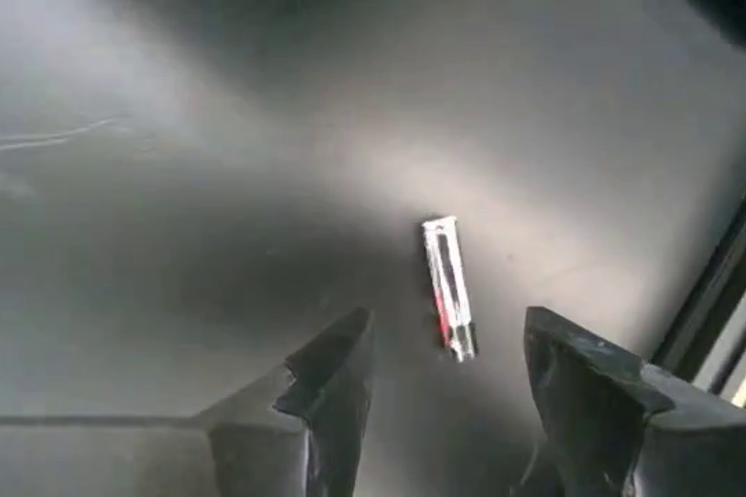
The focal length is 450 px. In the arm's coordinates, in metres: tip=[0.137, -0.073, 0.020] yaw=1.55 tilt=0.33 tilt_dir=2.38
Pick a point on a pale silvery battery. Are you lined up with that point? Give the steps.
Pale silvery battery: at (441, 228)
Where the gripper would land: (416, 302)
Offset right in the picture ≈ 0.007 m
Offset up in the picture ≈ 0.022 m
Picture right, in the arm's axes = (cos(yaw), sin(yaw)) = (cos(1.55), sin(1.55)) = (0.021, 1.000)
Picture up, in the arm's axes = (-sin(yaw), cos(yaw)) = (-1.000, 0.021)
Move = offset right × picture right + offset up × picture up = 0.007 × (0.021, 1.000) + 0.022 × (-1.000, 0.021) = (-0.022, 0.007) m
New position = tip + move = (0.137, -0.073) + (-0.022, 0.007) = (0.115, -0.066) m
Distance to move = √((-0.022)² + 0.007²) = 0.023 m
Lined up (within 0.02 m)? 0.023 ≥ 0.02, so no
